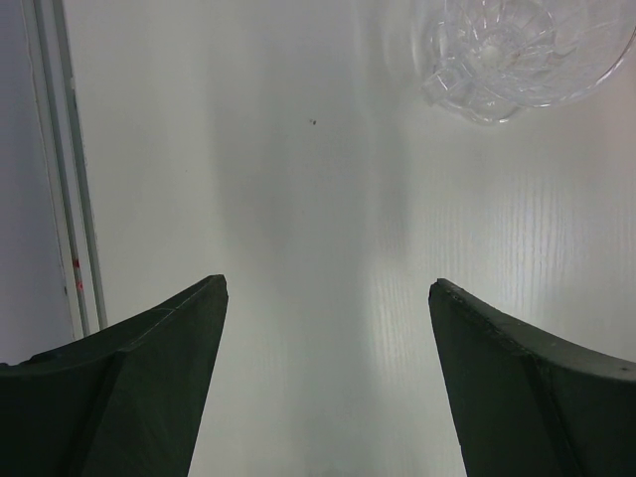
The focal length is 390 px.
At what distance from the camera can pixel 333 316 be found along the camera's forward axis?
0.314 m

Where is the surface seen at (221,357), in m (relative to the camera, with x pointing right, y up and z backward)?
(-0.085, -0.099, -0.324)

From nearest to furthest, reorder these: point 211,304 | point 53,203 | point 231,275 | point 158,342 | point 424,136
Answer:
point 158,342
point 211,304
point 424,136
point 231,275
point 53,203

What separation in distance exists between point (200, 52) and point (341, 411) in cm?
31.0

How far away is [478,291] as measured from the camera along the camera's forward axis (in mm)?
303

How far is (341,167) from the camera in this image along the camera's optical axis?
0.300m

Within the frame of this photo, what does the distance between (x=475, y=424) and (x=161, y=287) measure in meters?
0.280

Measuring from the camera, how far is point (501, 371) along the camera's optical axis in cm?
8.6

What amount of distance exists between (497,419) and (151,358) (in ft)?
0.265

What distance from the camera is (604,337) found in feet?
0.987

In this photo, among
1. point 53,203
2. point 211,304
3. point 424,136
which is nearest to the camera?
point 211,304

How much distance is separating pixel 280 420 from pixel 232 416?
42mm

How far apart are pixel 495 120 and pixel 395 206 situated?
9.7 centimetres

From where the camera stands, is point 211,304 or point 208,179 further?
point 208,179

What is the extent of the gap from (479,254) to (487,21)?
0.172 metres

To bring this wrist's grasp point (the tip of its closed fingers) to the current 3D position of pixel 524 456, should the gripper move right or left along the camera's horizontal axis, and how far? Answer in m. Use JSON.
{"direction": "right", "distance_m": 0.040}

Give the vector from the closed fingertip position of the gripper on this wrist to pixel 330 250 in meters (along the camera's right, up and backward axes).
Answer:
(0.005, 0.010, -0.159)

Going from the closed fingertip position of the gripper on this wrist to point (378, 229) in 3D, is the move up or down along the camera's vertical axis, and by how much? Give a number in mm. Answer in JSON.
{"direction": "up", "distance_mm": 27}

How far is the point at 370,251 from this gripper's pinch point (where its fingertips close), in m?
0.161

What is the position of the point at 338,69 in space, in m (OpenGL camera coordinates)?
(0.012, 0.128, -0.292)

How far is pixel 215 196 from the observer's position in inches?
12.17

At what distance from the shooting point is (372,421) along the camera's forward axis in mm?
322

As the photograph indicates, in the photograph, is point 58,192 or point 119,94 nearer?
point 119,94

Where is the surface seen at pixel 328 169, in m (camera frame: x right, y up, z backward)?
(0.004, 0.054, -0.301)

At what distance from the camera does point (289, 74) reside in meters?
0.295

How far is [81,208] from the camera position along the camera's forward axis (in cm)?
32.6

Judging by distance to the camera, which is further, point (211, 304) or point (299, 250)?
point (299, 250)
